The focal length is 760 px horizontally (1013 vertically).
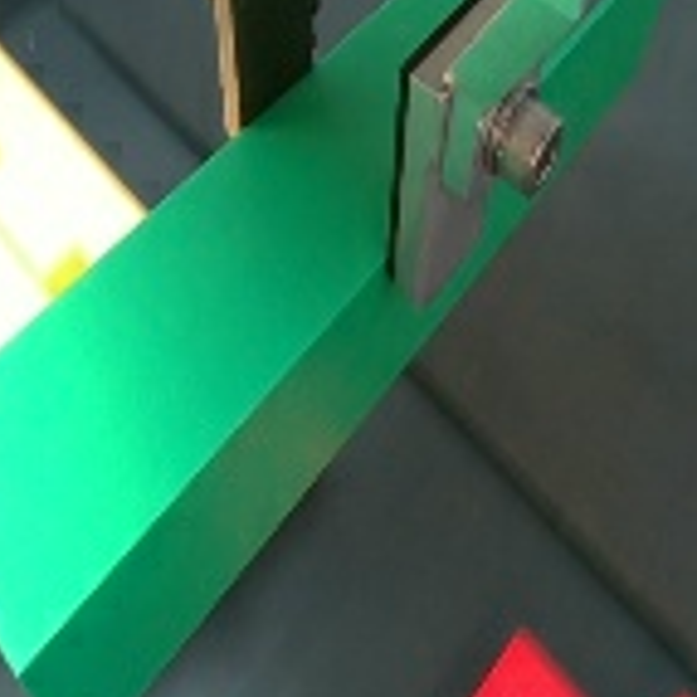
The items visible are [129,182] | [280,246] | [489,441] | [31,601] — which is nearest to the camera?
[31,601]

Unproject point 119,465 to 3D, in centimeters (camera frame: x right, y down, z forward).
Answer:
(-4.0, 1.5, 13.0)

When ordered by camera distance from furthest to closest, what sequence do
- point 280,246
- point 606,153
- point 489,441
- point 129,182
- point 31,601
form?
point 129,182 → point 489,441 → point 606,153 → point 280,246 → point 31,601

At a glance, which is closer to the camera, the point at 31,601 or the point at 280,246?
the point at 31,601

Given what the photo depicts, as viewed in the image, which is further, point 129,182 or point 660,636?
point 129,182

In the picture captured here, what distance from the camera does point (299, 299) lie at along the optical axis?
0.499 feet

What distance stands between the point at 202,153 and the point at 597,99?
0.322 m

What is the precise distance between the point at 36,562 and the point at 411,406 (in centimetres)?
31.9

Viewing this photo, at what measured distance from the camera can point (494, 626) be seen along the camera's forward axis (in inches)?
14.92

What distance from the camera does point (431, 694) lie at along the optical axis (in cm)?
36.2

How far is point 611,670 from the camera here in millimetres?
375

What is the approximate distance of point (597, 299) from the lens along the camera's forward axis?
0.382m

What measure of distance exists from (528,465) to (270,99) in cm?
26.9

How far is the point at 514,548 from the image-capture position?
0.398 meters

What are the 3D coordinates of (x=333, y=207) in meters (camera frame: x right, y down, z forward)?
(-0.003, -0.023, 0.164)

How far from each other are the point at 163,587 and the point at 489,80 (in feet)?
0.291

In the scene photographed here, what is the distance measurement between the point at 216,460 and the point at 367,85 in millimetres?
84

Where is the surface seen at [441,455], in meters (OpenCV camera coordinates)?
(0.050, 0.044, 0.417)

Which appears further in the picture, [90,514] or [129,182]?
[129,182]

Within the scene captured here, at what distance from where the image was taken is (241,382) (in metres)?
0.141

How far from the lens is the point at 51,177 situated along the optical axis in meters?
0.410

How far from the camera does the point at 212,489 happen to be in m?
0.140

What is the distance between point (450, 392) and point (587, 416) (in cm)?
7.2
